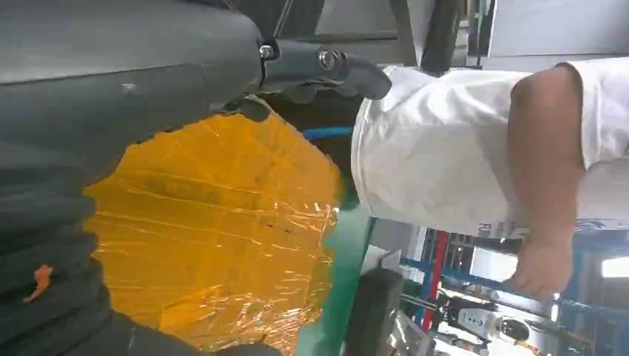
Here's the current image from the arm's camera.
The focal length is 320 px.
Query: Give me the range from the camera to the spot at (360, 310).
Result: Around 93.3 centimetres
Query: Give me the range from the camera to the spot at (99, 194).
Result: Around 24.2 centimetres
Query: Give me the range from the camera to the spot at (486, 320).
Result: Around 278.8 centimetres
